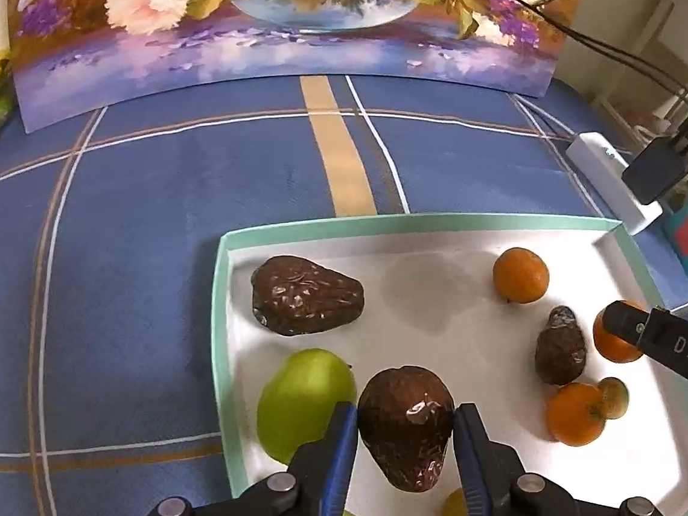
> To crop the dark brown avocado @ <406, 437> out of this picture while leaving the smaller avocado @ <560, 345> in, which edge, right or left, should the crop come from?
Left
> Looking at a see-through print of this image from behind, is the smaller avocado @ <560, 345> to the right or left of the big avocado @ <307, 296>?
Left
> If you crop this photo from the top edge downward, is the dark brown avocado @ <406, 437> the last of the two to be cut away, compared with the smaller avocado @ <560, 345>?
Yes
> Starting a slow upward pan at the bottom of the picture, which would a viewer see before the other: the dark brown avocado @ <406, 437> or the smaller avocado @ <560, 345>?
The dark brown avocado
